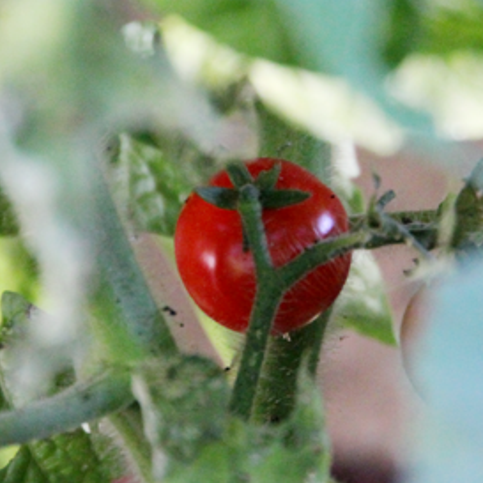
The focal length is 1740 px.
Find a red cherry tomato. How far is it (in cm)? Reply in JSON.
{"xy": [283, 237], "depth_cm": 28.4}
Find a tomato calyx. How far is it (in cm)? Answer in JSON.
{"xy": [252, 190], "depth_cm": 25.4}
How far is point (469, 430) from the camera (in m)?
0.15
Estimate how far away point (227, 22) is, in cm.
18.1
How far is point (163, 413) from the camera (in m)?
0.22
